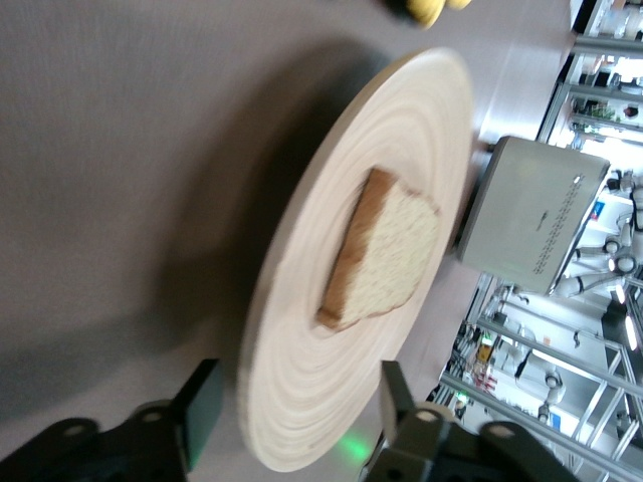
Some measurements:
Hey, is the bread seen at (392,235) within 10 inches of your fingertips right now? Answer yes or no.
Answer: yes
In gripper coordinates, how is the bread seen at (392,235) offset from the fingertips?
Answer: right by 2.3 inches / up by 2.3 inches / forward by 4.9 inches
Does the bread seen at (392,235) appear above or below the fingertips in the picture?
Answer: above
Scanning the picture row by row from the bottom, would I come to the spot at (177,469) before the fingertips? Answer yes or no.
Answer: yes
